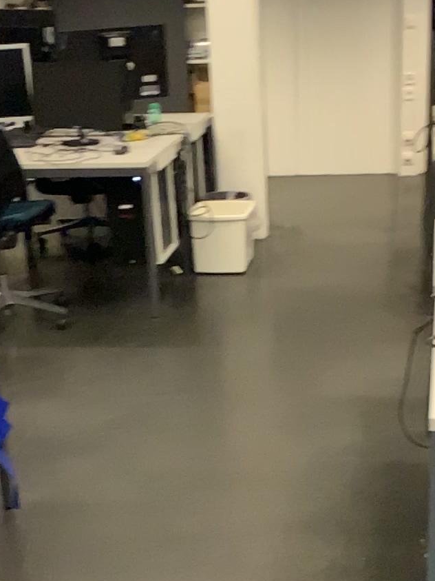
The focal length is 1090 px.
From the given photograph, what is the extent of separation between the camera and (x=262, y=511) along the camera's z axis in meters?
3.22

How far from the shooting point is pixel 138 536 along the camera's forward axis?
3106 millimetres

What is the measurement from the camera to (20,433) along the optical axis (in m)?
3.84

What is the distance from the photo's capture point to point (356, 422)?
12.5 ft

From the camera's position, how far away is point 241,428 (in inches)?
150
